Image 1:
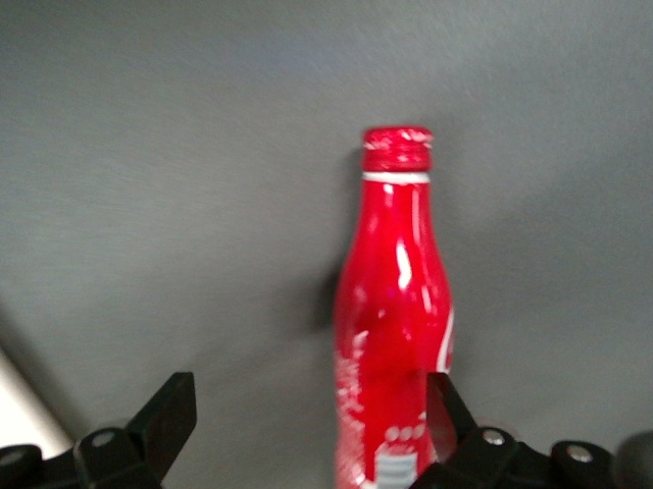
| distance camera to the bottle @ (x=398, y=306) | 15 cm |
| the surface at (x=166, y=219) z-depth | 18 cm |
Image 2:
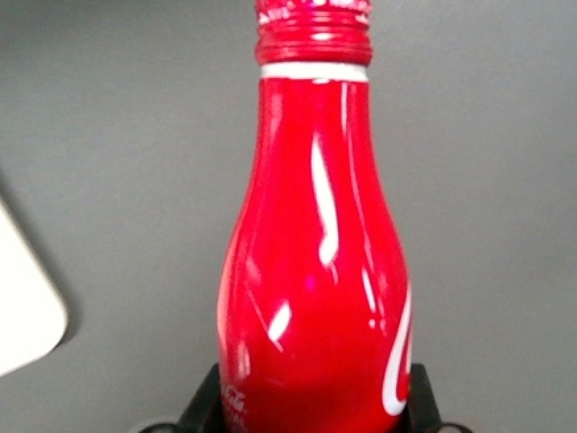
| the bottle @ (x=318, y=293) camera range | 11 cm |
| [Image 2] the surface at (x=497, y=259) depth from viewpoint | 44 cm |
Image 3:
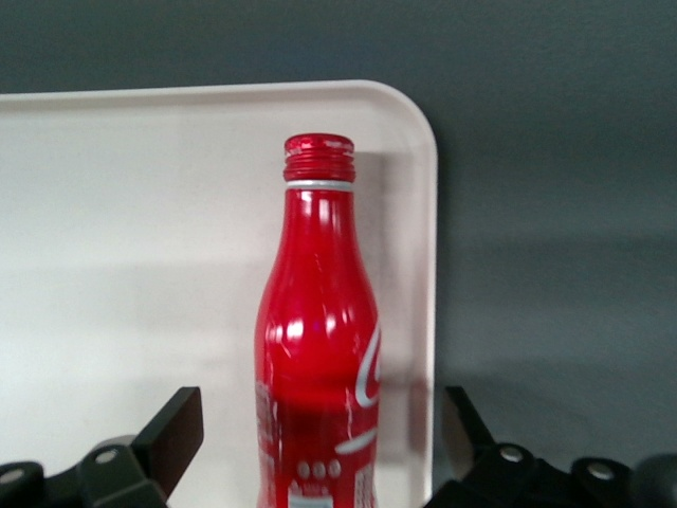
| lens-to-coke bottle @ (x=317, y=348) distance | 15 cm |
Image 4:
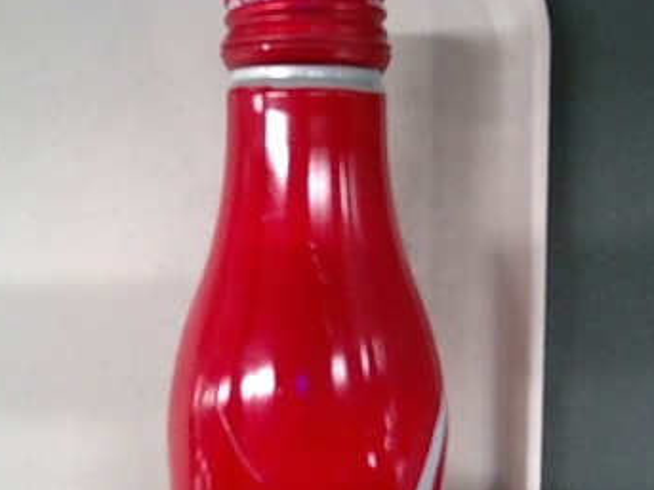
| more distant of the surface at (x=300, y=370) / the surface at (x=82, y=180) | The surface at (x=82, y=180) |
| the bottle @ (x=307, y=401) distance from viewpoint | 11 cm |
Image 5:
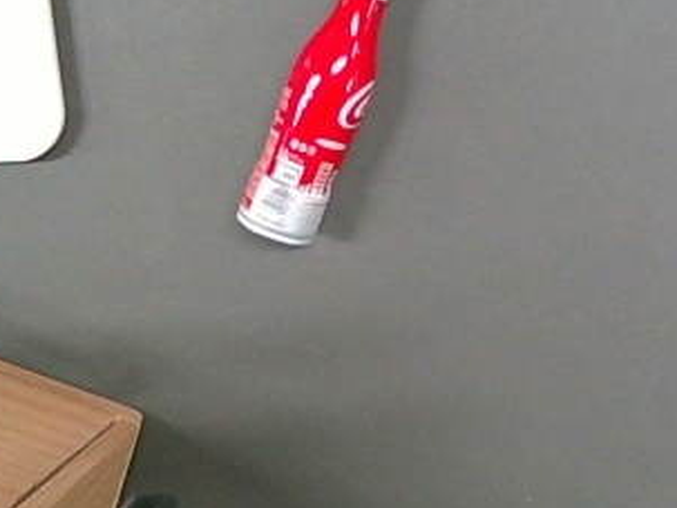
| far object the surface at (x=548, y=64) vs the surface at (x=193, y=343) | The surface at (x=193, y=343) |
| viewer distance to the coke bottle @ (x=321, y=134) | 56 cm |
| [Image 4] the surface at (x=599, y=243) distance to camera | 17 cm |
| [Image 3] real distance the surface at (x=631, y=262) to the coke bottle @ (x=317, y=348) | 15 cm |
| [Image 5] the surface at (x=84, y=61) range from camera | 61 cm |
